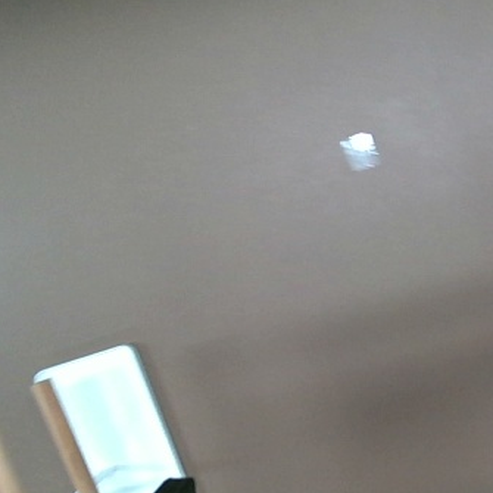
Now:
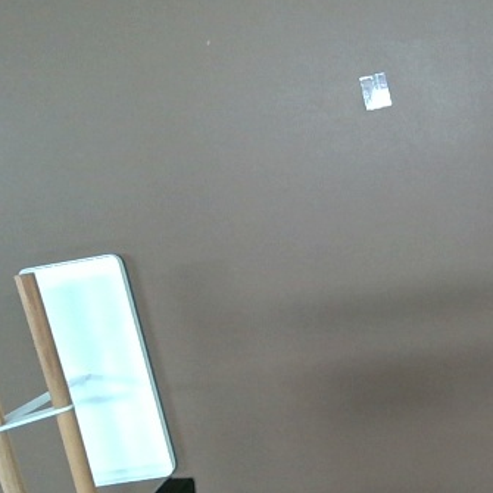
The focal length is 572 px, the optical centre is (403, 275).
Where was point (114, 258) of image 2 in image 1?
[127, 347]
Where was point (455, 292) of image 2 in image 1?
[465, 336]
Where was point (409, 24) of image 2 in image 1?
[383, 83]
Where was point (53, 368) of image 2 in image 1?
[80, 470]
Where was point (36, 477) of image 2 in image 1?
out of view
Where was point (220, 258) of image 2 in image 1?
[229, 334]
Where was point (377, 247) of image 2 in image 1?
[382, 303]
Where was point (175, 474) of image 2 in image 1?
out of view
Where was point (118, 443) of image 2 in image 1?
out of view
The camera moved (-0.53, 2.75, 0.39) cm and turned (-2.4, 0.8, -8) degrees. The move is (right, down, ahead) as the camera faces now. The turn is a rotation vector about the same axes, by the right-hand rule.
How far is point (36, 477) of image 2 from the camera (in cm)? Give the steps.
Same point in image 1: out of view, so can't triangulate
Depth by eye ≈ 61.7 cm
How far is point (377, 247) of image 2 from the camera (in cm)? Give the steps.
Same point in image 1: (382, 303)
Lens distortion: small
Without the rotation = (382, 303) rotated by (2.4, -0.8, 8) degrees = (372, 275)
Disparity in y = 275 - 247 = 28 px
Pixels from centre = 275 - 275 = 0 px
Depth = (focal length × move down - pixels from centre × move ahead) / disparity = (572 × 2.75 - 0 × 0.39) / 28 = (1573 - 0) / 28 = 1573 / 28 = 56.2 cm
